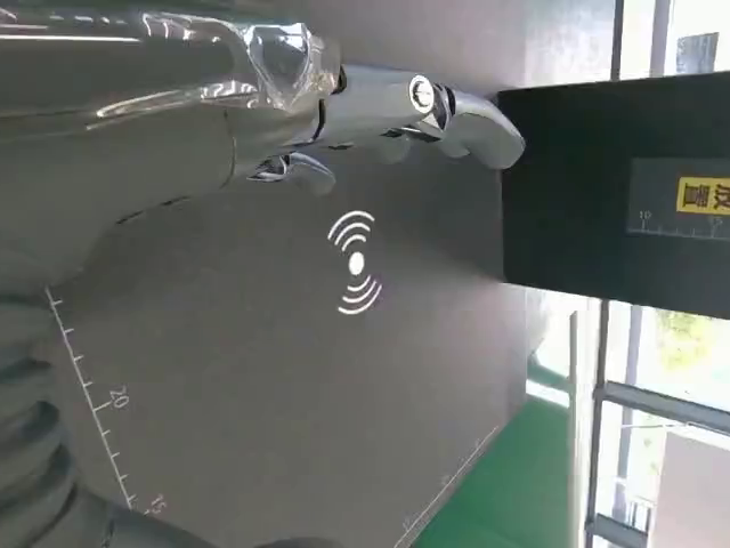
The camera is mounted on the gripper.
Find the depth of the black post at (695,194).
273 mm
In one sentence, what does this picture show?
It shows a grey robotic hand extended over a dark grey surface with white markings, its fingertips close to a black object bearing a yellow label.
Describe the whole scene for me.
A shiny grey robotic hand reaches over a dark grey surface printed with a white dot-and-arcs symbol and ruler-like markings. A black box-shaped object with a yellow label stands next to the fingertips. Beyond it are a green area and bright windows with dark frames.
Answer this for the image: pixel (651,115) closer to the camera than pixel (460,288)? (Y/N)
Y
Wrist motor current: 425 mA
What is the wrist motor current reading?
425 mA
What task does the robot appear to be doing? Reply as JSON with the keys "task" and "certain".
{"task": "reaching toward or touching a black box-shaped object with a robotic hand", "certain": false}
